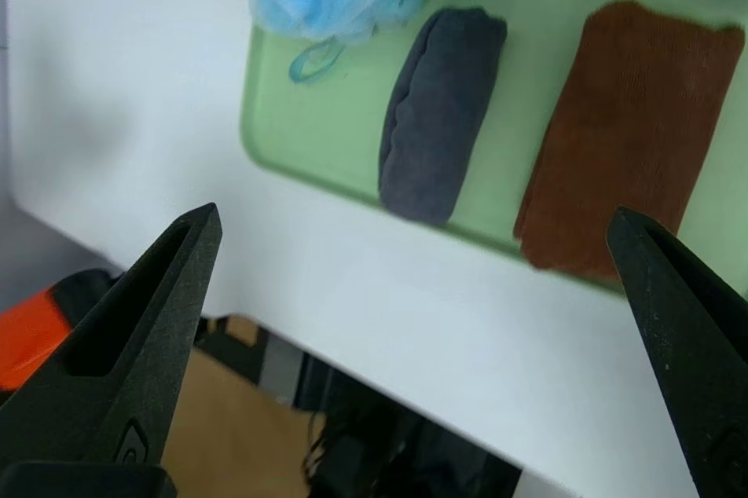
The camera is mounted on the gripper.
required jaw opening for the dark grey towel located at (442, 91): 5.8cm
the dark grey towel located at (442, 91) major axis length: 12.5cm
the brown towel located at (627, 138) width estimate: 7.6cm
